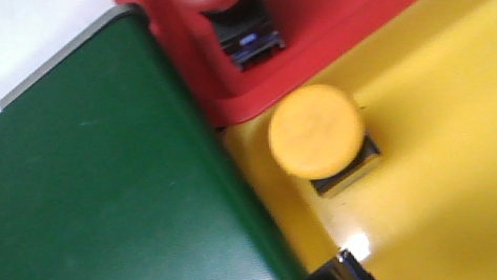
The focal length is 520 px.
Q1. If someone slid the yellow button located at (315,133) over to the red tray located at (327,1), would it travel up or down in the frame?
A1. up

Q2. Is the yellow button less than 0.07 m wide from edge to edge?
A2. yes

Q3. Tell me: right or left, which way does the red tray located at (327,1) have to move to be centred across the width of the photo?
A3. left

